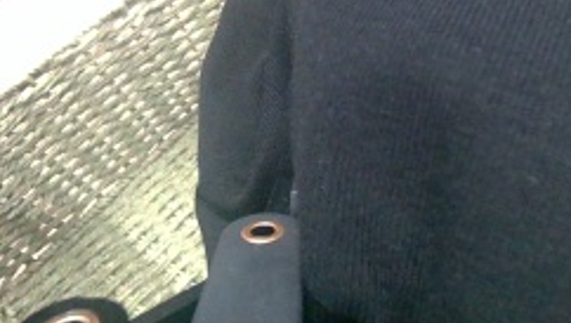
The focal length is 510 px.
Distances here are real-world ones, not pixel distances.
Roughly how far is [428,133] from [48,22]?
0.482m

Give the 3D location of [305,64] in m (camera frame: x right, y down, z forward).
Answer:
(0.003, -0.014, 0.072)

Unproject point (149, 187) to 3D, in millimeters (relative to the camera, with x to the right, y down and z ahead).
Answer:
(-88, 16, 363)

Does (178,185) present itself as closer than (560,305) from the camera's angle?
No

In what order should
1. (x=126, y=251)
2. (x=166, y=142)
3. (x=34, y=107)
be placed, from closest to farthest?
(x=34, y=107)
(x=126, y=251)
(x=166, y=142)

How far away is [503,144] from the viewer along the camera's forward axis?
5.8 cm

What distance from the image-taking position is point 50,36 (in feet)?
1.536

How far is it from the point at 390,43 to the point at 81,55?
0.253 metres

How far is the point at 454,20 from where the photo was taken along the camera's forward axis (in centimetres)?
6.2

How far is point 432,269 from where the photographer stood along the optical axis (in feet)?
0.203

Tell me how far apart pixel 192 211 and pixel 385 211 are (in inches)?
11.54

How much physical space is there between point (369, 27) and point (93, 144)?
0.290 meters

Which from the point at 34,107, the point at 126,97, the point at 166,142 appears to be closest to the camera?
the point at 34,107

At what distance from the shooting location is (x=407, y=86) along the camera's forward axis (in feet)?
0.206

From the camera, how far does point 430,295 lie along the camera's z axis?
0.062m

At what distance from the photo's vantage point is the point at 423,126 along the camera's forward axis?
0.204 ft

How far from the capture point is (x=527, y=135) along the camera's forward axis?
0.057m

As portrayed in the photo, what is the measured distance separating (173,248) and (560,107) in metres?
0.306

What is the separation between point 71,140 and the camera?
0.315m

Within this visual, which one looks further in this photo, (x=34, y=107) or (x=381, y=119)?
(x=34, y=107)

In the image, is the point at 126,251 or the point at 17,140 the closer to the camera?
the point at 17,140

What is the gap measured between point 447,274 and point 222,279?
0.097 ft

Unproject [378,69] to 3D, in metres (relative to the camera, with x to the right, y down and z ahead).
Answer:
(0.012, -0.012, 0.065)
